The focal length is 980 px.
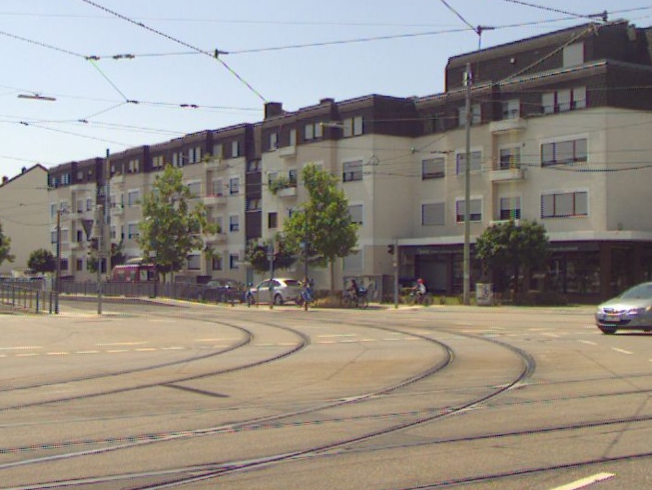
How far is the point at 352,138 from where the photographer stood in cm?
6469

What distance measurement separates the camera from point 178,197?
223 ft

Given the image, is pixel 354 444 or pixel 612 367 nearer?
pixel 354 444

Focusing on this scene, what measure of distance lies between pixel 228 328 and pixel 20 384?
12921 mm

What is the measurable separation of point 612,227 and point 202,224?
33.5 metres

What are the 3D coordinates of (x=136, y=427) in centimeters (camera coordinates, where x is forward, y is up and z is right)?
(956, -174, -188)

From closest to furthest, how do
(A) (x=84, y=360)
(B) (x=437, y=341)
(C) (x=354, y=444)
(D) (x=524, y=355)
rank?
(C) (x=354, y=444) < (A) (x=84, y=360) < (D) (x=524, y=355) < (B) (x=437, y=341)

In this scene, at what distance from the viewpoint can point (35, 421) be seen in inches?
379

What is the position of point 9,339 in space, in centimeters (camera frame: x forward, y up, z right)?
(2095, -201, -701)

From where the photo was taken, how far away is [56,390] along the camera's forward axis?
12086 millimetres

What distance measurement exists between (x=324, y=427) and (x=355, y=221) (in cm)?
5474

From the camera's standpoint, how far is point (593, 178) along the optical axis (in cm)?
5550

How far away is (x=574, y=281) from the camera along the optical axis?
56602 mm

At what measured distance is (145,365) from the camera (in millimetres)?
15616

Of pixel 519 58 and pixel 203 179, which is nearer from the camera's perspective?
pixel 519 58

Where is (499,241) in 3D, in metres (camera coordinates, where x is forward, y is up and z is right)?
(52.97, 0.17, 8.65)

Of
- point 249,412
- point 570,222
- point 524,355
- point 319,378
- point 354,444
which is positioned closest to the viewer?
point 354,444

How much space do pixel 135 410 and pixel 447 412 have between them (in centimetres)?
342

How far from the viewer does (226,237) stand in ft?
247

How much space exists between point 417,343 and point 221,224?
184ft

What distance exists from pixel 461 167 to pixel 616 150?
350 inches

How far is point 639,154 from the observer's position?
57467mm

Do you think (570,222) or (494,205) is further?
(494,205)
